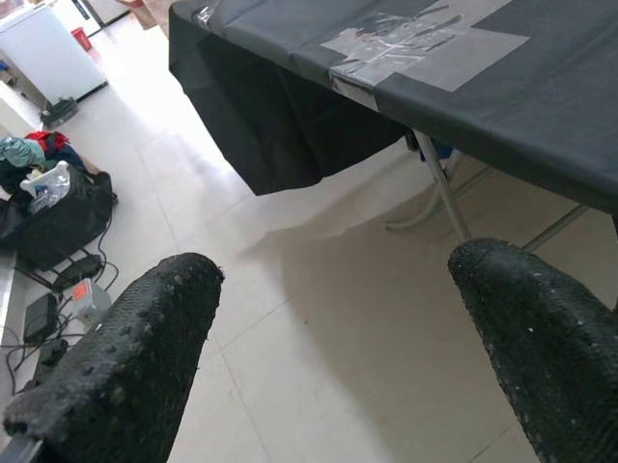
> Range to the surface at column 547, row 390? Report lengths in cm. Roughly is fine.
7 cm or so.
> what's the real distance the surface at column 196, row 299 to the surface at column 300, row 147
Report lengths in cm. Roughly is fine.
Close to 83 cm.
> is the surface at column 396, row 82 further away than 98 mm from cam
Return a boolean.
true
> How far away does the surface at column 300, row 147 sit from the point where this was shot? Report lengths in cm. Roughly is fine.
Approximately 89 cm.
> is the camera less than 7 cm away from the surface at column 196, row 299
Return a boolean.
false
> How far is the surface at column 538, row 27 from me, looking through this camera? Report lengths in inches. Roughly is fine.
Maybe 8 in.
